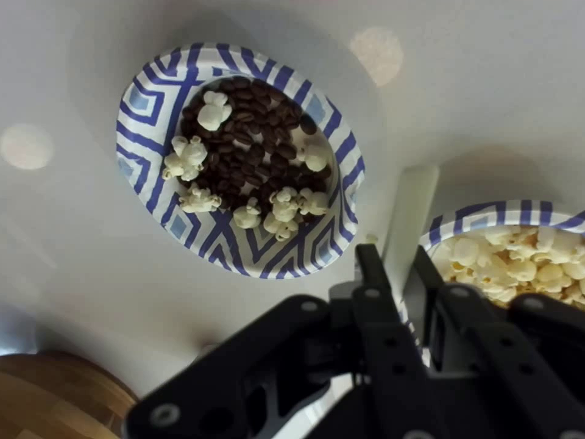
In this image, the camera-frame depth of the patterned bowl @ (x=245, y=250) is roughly 31 cm.
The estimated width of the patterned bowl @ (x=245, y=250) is 15 cm.
